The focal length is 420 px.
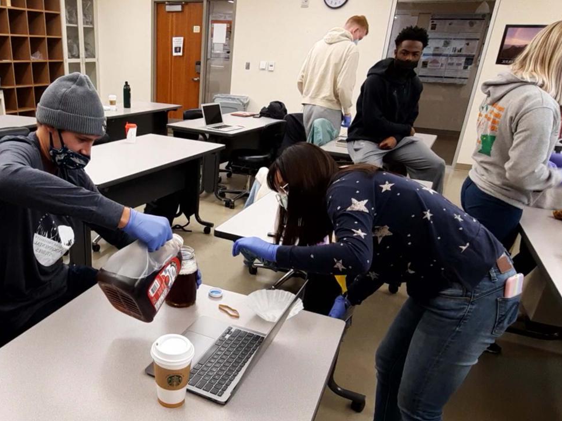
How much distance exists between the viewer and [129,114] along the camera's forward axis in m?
4.31

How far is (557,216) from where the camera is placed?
1.98 meters

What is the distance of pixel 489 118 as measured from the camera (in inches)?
67.0

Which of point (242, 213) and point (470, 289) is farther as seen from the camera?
point (242, 213)

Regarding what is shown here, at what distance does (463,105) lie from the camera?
21.0ft

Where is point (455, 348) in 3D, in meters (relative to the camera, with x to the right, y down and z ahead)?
(0.47, 0.37, 1.14)

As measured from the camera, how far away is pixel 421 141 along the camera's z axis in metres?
3.11

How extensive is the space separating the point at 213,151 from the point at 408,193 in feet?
7.46

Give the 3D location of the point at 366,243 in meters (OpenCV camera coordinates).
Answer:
(0.20, 0.08, 1.00)

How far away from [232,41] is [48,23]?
2.82 meters

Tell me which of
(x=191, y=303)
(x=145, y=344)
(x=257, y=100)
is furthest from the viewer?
(x=257, y=100)

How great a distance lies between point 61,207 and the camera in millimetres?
1057

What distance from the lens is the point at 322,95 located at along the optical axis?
369cm

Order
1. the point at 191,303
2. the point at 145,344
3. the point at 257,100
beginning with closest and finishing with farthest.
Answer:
the point at 145,344
the point at 191,303
the point at 257,100

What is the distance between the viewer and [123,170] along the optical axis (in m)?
2.35

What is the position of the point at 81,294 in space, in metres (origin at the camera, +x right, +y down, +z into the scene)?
(-0.56, 0.24, 1.14)

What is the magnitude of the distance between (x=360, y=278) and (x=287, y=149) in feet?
1.72

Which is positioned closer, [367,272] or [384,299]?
[367,272]

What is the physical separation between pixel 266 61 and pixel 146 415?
20.1 ft

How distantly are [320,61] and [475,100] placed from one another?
3.05 meters

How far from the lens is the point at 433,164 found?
301 centimetres

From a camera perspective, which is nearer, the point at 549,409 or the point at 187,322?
the point at 187,322

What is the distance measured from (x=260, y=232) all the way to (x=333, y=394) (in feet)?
2.62
